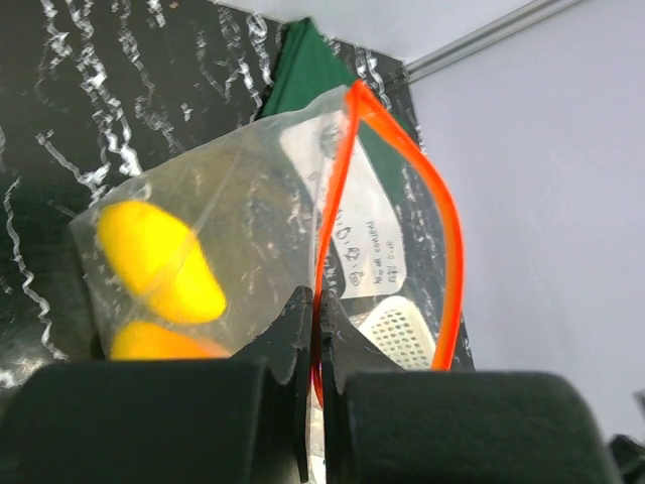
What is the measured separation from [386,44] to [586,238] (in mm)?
482

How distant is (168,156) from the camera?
0.370 metres

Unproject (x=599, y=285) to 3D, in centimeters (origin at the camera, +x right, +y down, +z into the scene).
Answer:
(47.7, 7.0, 67.5)

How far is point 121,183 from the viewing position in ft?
1.095

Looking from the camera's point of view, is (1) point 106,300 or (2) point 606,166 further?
(2) point 606,166

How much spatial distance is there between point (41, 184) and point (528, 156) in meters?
0.722

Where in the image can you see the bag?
[262, 202]

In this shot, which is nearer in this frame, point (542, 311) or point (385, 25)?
point (385, 25)

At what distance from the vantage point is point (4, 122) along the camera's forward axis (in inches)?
11.03

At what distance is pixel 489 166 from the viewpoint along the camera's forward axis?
74.9cm

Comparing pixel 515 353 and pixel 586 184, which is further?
pixel 515 353

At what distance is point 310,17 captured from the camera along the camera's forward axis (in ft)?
1.717

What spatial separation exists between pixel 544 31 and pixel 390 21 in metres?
0.276

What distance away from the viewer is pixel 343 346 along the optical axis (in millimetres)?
88

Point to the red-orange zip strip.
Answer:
[456, 232]

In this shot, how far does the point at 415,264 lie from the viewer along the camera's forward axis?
0.679m

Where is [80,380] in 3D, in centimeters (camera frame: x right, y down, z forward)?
(-2.2, 1.2, 3.5)

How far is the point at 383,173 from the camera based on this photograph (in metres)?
0.643

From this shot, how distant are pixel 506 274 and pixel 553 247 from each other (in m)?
0.100
